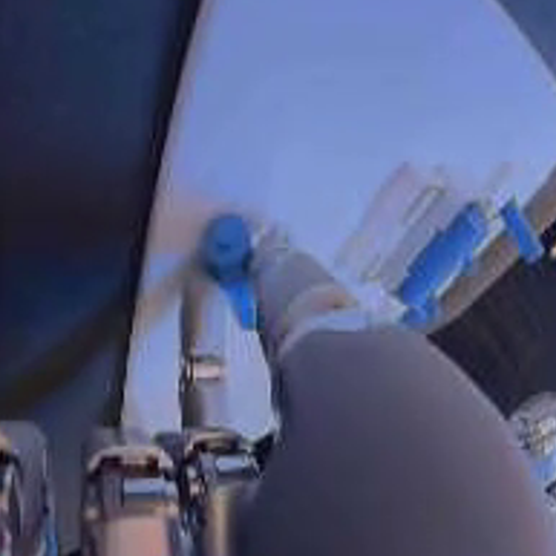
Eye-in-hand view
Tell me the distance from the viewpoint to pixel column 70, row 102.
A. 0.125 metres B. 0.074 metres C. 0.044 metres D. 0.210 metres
B
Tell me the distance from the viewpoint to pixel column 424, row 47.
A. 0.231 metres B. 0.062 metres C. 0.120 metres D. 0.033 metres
C
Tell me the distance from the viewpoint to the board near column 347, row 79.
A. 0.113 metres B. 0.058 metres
A
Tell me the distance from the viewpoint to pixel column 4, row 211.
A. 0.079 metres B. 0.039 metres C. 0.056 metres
A
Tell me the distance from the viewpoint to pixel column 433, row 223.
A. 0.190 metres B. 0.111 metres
A
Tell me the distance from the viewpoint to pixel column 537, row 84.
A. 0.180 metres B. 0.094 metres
A
